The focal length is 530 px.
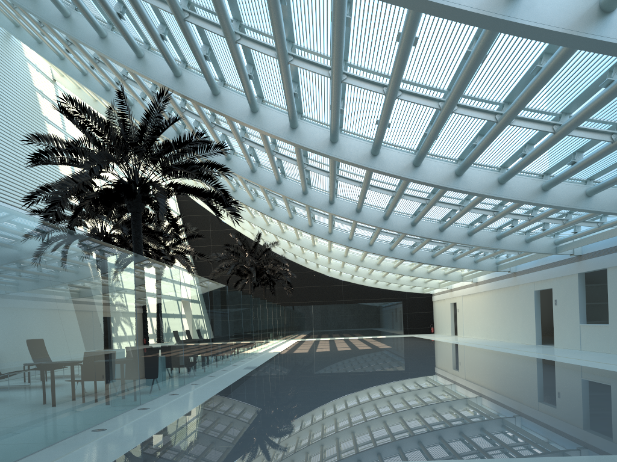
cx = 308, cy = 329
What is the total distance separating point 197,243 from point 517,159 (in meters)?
34.8

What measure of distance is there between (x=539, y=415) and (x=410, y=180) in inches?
260

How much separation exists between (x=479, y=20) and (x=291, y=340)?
34.6 m

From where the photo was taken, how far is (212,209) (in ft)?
45.6

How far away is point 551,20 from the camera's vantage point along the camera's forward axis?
216 inches

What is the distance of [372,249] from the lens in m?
23.8

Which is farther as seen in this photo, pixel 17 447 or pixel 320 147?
pixel 320 147

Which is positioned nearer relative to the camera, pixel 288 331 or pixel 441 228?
pixel 441 228

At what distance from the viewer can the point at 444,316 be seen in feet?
127

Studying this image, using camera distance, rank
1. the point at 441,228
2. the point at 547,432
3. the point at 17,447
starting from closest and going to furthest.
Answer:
the point at 17,447 → the point at 547,432 → the point at 441,228

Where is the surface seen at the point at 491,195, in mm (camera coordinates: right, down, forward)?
(4051, -2937, 11600)

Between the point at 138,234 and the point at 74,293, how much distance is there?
19.5ft

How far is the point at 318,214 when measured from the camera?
21.0m

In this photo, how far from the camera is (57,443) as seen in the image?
628 centimetres

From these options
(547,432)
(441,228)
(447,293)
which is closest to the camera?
(547,432)

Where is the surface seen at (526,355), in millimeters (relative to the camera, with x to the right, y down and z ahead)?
(7065, 882, 16991)

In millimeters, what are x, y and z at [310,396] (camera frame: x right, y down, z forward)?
(28, 1253, 9732)

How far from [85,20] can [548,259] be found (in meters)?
17.0

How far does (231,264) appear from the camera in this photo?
1176 inches

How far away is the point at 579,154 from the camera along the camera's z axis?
10.1m

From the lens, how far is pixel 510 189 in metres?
11.6

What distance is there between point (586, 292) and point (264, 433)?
1695 cm

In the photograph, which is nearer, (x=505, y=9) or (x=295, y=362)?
(x=505, y=9)
